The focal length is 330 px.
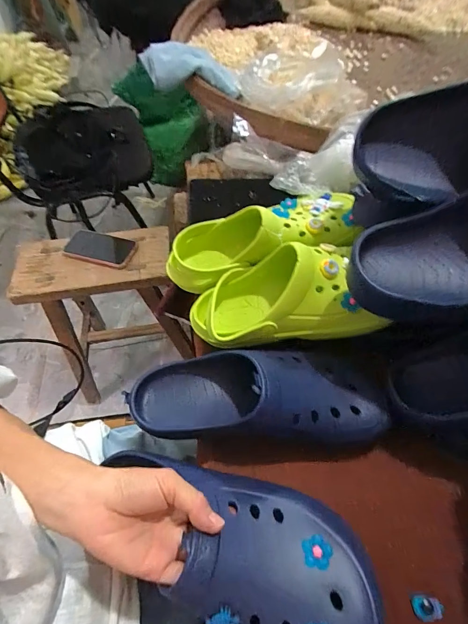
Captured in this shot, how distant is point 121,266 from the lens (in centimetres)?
74.5

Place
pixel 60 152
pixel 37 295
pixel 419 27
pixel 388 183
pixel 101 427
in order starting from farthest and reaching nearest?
pixel 60 152, pixel 419 27, pixel 37 295, pixel 101 427, pixel 388 183

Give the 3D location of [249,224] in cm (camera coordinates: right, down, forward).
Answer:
(2.2, -12.5, 47.6)

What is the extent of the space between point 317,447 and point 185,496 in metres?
0.166

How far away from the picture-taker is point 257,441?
1.228 ft

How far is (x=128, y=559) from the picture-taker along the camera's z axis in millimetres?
253

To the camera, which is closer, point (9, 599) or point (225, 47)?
point (9, 599)

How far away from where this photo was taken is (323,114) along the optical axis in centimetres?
64.3

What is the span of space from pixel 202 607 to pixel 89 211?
1023 millimetres

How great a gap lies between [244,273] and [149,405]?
20.9 cm

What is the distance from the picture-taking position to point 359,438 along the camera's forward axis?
35.4cm

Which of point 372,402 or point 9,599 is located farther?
point 372,402

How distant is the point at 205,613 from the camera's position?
0.830 ft

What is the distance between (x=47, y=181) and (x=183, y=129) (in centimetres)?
86.5

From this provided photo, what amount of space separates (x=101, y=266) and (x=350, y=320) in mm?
576

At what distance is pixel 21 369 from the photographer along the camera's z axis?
1201 millimetres

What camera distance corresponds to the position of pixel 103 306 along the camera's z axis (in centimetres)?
134.1

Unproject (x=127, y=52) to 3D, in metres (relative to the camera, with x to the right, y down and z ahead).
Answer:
(-0.631, -1.538, 1.964)

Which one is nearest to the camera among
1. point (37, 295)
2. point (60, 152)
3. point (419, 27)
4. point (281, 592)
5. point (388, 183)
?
point (281, 592)

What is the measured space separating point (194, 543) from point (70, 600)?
16.3cm

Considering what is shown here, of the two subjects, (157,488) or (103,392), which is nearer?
(157,488)

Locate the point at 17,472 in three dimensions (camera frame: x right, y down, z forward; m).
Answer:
(-0.183, 0.135, 0.280)

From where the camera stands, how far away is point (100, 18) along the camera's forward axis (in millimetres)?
1954
